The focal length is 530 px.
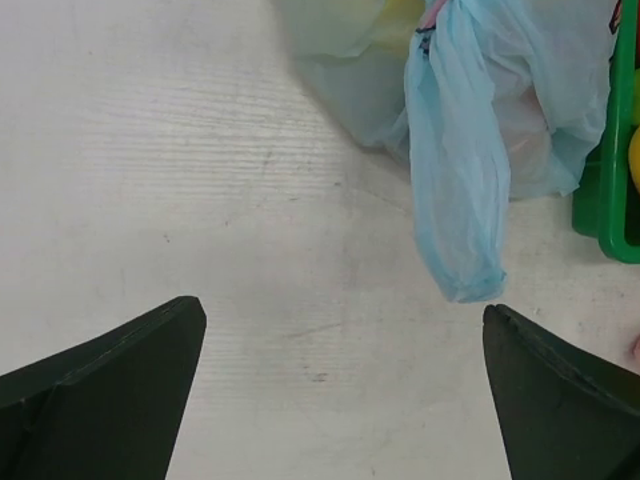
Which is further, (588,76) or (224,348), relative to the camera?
(224,348)

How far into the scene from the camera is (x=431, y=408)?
366mm

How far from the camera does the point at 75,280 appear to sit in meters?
0.331

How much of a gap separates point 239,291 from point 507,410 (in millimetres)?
242

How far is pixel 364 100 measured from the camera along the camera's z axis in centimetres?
30.4

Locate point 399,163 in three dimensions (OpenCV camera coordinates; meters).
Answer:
(0.053, -0.051, 0.348)

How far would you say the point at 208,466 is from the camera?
0.349m

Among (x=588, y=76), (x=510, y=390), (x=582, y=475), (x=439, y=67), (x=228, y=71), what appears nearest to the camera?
(x=582, y=475)

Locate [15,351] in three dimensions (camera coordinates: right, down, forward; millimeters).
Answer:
(-185, 68, 330)

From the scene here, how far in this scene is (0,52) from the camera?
1.037ft

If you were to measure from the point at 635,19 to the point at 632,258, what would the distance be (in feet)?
0.467

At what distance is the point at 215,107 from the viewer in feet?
1.089

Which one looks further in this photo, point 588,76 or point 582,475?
point 588,76

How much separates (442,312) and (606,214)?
12.4cm

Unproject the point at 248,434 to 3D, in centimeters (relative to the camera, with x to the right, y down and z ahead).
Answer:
(-4.7, 13.0, 35.1)

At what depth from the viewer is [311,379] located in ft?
1.159

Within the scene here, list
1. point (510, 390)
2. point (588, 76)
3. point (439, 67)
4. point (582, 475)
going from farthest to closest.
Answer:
point (588, 76) > point (439, 67) > point (510, 390) > point (582, 475)

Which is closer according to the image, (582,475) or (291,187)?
(582,475)

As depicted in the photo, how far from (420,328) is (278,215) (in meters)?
0.125

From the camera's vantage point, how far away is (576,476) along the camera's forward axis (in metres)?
0.082

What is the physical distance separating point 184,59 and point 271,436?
0.249 metres

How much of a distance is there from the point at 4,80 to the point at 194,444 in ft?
0.819

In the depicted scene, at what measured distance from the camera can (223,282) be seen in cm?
34.1
